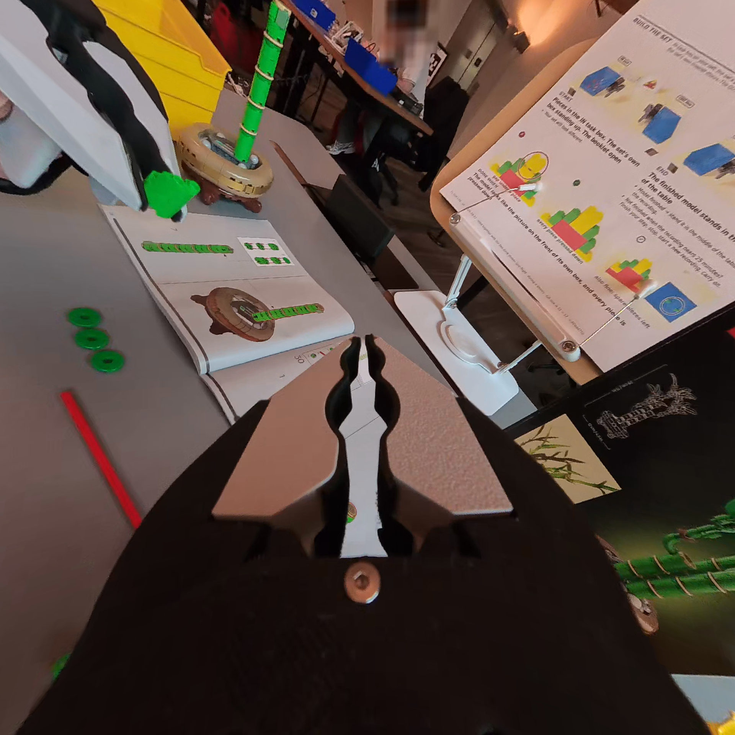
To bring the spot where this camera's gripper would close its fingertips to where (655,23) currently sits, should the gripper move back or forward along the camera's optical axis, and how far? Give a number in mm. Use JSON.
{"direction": "forward", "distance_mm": 146}

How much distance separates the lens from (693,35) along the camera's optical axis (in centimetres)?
28.7

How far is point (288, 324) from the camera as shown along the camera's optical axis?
0.300 meters

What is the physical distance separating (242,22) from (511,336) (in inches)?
144.89

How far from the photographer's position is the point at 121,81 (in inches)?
6.02

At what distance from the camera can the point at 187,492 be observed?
6.9 centimetres

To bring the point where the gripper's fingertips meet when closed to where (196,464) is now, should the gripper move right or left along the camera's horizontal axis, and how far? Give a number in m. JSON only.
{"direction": "left", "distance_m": 0.040}

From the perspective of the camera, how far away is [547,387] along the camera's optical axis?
249.3 centimetres

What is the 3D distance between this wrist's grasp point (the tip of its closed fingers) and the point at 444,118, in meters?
3.176

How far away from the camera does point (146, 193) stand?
5.25 inches

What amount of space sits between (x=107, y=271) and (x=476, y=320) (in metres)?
2.561

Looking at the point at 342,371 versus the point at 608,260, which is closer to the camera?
the point at 342,371

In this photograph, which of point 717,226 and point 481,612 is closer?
point 481,612

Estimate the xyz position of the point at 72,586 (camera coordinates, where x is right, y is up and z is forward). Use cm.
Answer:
(-13.6, -10.1, 14.2)

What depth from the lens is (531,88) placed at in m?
0.348

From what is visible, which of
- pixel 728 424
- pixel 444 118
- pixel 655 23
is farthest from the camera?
pixel 444 118

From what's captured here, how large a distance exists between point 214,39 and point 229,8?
0.899ft

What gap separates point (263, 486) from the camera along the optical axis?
0.070 metres

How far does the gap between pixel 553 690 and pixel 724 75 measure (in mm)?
484

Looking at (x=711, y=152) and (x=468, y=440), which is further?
(x=711, y=152)

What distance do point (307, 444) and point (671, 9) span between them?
0.522 meters

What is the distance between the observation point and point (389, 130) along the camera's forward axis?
6.961 ft

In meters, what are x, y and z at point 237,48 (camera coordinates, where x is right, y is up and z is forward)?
(-1.167, 2.877, 2.777)

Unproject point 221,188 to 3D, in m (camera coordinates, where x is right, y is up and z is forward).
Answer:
(-0.163, 0.200, 0.343)

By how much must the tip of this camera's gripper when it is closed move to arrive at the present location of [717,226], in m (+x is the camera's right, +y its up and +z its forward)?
(0.312, 0.112, 0.120)

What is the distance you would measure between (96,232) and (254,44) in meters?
3.982

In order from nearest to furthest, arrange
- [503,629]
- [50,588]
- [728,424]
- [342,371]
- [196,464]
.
1. [503,629]
2. [196,464]
3. [342,371]
4. [50,588]
5. [728,424]
